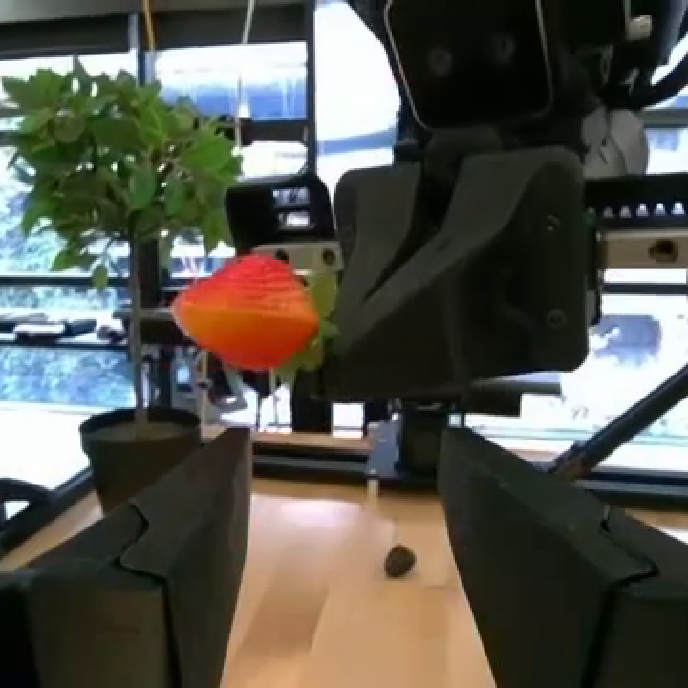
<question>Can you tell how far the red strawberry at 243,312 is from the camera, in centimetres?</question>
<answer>10.8cm</answer>
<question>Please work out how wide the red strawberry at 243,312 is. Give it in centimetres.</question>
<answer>2.1cm</answer>
